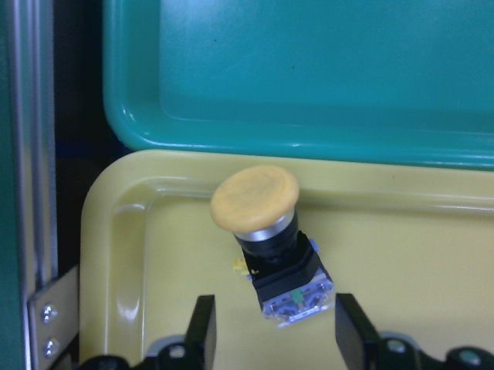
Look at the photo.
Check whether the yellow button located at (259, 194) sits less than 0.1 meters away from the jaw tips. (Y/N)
Y

